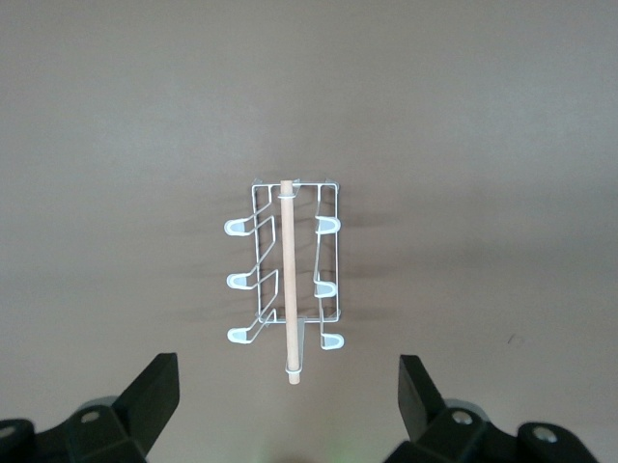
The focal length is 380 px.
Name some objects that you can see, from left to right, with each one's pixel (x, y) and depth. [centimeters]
1. white wire rack: [262, 224], 58.6 cm
2. wooden dowel: [286, 188], 41.3 cm

